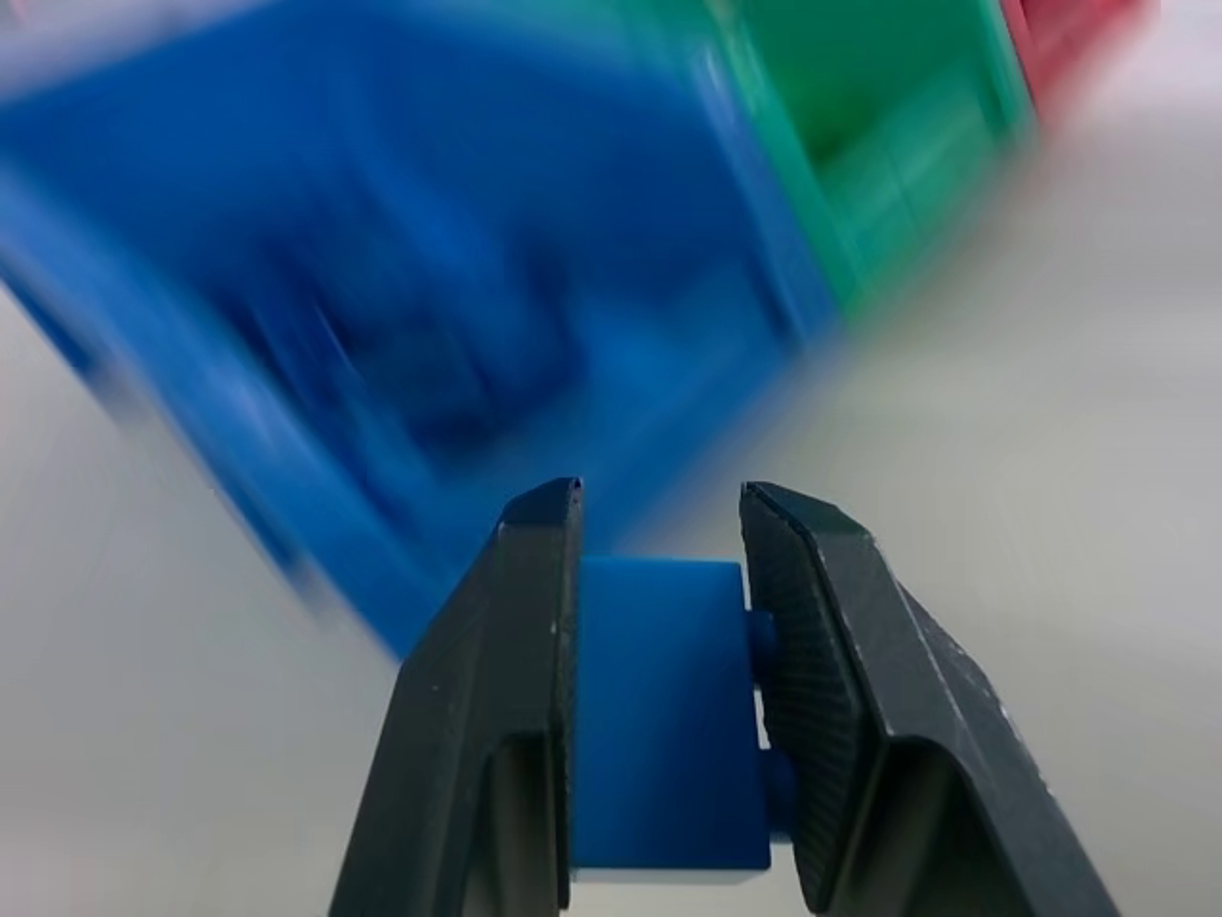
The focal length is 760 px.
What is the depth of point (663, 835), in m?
0.07
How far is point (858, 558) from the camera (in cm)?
7.4
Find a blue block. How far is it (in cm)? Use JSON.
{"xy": [669, 763], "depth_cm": 7.7}
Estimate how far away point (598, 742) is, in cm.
7.9
